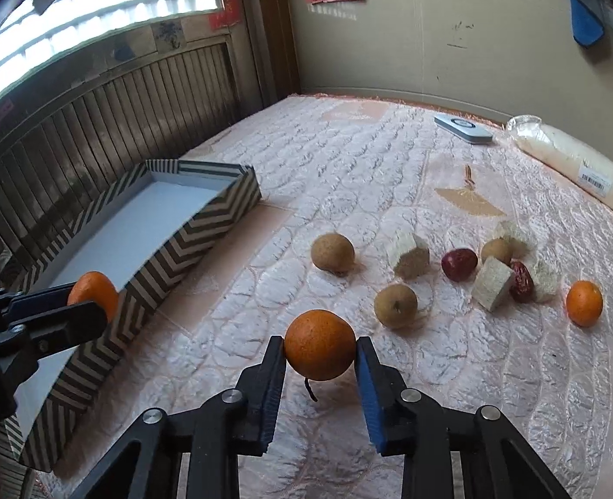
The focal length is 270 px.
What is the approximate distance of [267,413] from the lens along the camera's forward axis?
0.072 m

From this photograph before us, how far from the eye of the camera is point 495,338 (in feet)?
0.410

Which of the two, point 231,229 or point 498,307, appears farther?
point 231,229

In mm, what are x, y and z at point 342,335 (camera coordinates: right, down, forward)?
(15, 35, 106)

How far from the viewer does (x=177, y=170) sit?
29.3 centimetres

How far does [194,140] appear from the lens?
1.789 feet

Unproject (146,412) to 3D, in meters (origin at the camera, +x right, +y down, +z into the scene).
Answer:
(-0.051, 0.049, 0.060)

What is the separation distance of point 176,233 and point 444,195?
0.772 feet

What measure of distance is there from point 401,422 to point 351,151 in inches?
11.91

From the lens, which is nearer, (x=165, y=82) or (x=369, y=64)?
(x=165, y=82)

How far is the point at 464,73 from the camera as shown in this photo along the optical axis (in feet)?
1.599

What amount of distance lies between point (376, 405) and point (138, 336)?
0.171m

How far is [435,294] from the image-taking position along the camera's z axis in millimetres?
156

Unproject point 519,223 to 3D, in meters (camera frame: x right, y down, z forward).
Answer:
(0.201, -0.031, 0.194)

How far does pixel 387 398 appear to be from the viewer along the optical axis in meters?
0.071

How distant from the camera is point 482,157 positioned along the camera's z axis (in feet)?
0.946

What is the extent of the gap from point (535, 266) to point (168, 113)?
62.8 centimetres

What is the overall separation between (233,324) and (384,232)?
130 millimetres

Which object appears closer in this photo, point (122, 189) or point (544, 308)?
point (544, 308)

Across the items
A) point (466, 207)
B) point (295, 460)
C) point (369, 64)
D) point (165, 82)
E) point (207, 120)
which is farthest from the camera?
point (369, 64)

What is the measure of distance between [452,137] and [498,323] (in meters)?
0.313

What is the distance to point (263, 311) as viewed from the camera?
0.537 ft

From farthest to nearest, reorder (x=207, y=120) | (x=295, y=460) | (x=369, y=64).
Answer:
(x=369, y=64) > (x=207, y=120) > (x=295, y=460)
